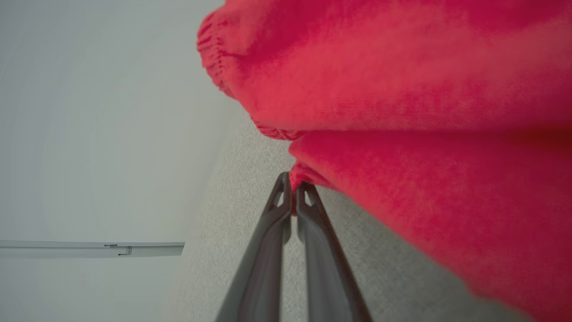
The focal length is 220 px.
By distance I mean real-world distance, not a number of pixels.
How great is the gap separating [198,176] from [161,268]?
1.445ft

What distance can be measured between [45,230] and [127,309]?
53.3 cm

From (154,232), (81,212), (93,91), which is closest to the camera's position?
(93,91)

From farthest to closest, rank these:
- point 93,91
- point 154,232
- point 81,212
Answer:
point 154,232
point 81,212
point 93,91

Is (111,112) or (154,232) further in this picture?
(154,232)

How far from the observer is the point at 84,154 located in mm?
486

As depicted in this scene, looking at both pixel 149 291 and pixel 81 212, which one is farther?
pixel 149 291

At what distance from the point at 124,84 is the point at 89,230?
45.3cm

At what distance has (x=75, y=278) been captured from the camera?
2.188 feet

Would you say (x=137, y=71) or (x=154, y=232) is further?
(x=154, y=232)

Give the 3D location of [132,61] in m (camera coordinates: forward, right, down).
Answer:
(0.425, -0.303, -0.194)

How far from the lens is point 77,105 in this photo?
1.400 feet

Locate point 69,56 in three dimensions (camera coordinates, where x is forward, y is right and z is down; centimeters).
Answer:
(37.8, -39.3, -18.8)

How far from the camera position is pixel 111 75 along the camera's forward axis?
424 mm

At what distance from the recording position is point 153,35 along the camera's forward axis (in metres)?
0.41

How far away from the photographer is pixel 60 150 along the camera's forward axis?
0.46 m

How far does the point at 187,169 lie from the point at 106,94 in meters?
0.26

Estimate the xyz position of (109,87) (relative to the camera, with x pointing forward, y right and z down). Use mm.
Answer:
(434, -357, -147)

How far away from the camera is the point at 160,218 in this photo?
693mm

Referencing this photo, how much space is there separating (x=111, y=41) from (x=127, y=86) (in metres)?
0.09

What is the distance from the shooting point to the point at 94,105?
1.448 feet

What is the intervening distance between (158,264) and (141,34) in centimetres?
75.8

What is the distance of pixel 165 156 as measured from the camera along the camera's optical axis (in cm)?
57.5
